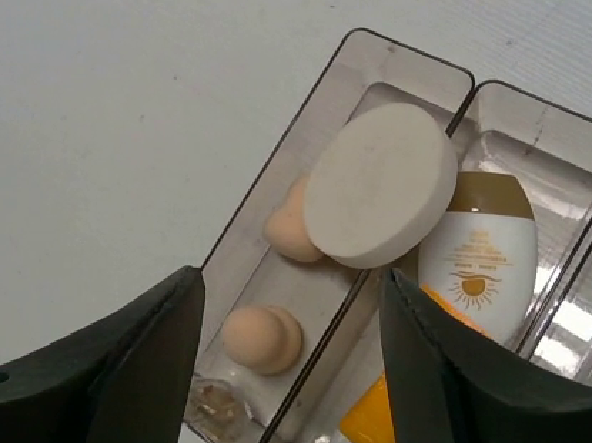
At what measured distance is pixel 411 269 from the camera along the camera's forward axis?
31.2 cm

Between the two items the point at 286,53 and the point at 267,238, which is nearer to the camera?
the point at 267,238

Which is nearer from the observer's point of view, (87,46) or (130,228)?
(130,228)

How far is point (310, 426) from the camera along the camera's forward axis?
0.32 meters

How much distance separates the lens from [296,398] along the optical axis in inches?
11.58

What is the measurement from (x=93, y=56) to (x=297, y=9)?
16.8cm

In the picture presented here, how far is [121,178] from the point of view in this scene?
403mm

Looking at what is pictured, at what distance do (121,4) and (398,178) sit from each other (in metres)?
0.30

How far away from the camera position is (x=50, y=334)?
389 millimetres

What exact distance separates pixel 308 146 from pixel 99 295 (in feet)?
0.58

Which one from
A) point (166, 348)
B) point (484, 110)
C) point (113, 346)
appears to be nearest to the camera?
point (113, 346)

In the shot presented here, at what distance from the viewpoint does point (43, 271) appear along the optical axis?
0.41 meters

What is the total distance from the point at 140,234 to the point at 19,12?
24.7cm

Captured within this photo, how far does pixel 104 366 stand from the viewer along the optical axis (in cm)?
8.5

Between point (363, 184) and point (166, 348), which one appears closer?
point (166, 348)

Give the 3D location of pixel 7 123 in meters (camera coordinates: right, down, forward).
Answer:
(-0.231, -0.079, 0.451)

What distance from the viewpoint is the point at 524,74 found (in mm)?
332

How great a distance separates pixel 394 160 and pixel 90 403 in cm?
21.4

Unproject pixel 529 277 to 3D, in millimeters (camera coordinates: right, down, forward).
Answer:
(121, 29, 285)

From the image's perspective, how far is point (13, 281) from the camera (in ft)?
1.35

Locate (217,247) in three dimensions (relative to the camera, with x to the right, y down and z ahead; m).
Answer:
(-0.051, 0.017, 0.364)

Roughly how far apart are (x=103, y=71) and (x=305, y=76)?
0.17 m

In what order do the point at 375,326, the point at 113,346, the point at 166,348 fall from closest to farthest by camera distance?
the point at 113,346 → the point at 166,348 → the point at 375,326
